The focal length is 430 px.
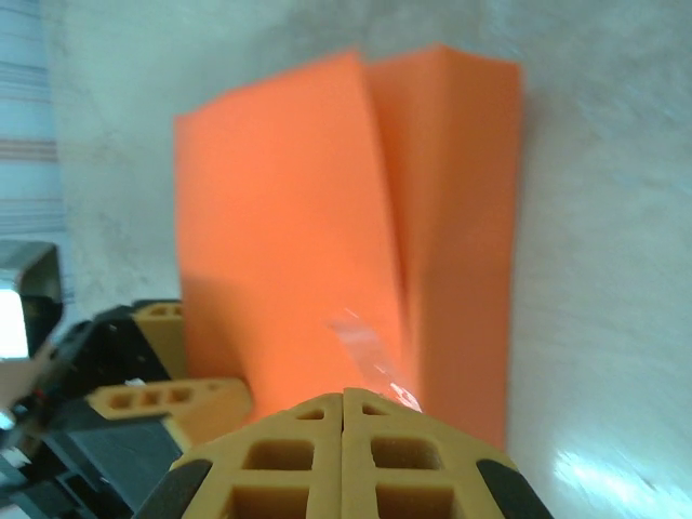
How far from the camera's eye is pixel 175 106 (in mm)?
349

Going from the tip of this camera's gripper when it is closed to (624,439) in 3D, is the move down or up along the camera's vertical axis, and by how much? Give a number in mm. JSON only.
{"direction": "down", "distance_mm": 32}

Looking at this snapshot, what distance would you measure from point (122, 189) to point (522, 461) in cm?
44.5

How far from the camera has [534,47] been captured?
0.156 m

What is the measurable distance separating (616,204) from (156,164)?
0.365 metres

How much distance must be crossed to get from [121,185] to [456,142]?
0.427m

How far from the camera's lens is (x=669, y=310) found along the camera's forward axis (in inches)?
5.44

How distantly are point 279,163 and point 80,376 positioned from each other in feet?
0.512

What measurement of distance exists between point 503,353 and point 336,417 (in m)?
0.111

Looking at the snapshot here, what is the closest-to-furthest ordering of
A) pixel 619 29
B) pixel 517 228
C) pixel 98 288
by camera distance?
pixel 619 29, pixel 517 228, pixel 98 288

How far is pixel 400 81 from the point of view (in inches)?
4.69

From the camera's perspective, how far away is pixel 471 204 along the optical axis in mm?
134

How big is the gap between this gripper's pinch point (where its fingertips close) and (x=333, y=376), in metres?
0.058

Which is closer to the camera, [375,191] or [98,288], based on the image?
[375,191]

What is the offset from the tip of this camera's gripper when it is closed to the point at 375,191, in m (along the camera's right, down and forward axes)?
(0.008, -0.052, 0.024)

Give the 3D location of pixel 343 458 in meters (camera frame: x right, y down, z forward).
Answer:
(0.000, 0.031, 0.064)

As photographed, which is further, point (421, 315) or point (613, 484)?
point (613, 484)

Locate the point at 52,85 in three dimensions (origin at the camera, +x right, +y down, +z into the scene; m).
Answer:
(-0.407, -0.239, 0.589)

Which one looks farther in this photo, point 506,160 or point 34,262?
point 34,262

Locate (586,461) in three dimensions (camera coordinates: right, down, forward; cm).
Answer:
(9.3, 7.8, 16.2)

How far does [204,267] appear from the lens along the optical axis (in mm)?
197

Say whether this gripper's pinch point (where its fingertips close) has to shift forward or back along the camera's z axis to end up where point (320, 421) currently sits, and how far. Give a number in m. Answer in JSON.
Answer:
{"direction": "back", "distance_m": 0.017}

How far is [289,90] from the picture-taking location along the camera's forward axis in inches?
5.13

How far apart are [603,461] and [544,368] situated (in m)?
0.038

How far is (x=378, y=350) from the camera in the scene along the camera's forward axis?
0.133 metres

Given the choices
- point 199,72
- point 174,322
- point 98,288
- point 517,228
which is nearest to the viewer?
point 517,228

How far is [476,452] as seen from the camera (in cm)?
6.6
